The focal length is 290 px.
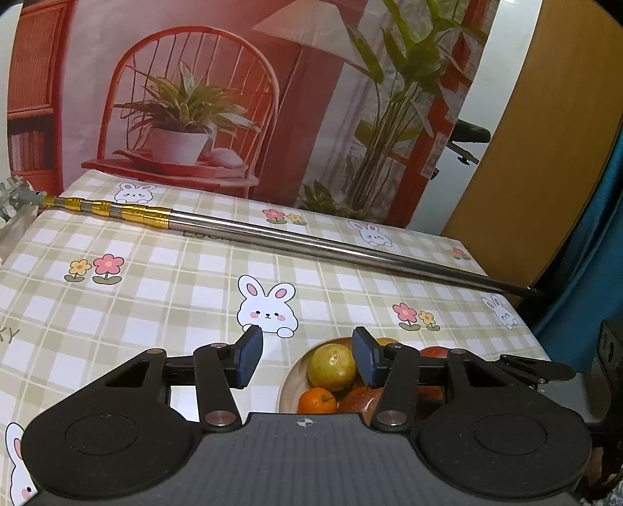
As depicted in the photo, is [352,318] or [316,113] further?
[316,113]

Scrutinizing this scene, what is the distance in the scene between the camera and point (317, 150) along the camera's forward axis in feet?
2.34

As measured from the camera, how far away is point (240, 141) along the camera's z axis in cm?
65.3

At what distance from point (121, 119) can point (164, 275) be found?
1.621ft

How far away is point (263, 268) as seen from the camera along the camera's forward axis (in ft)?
1.28

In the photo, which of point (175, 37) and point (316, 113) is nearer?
point (175, 37)

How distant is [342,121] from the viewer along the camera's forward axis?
0.67 m

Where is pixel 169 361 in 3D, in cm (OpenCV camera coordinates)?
(-4.6, 3.4, 8.7)

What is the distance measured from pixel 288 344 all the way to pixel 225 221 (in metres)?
0.21

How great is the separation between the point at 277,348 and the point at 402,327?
18.2cm

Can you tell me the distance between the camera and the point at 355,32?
20.49 inches

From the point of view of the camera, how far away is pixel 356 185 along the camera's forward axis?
0.80m

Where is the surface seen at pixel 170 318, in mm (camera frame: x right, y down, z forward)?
(-143, 61, 279)

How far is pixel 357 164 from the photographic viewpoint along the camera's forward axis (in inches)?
29.95

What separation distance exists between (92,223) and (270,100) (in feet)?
1.55

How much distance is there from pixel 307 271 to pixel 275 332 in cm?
12.4

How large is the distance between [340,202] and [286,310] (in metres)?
0.55

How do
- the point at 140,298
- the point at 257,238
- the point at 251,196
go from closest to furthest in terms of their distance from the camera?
the point at 140,298
the point at 257,238
the point at 251,196

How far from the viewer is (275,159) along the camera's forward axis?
0.71 metres

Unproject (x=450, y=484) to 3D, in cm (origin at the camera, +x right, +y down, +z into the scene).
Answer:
(2.6, 4.0, 3.5)

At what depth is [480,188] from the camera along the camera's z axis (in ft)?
2.21

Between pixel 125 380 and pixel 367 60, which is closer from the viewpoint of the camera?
pixel 125 380

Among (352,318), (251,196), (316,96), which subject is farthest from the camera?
(251,196)
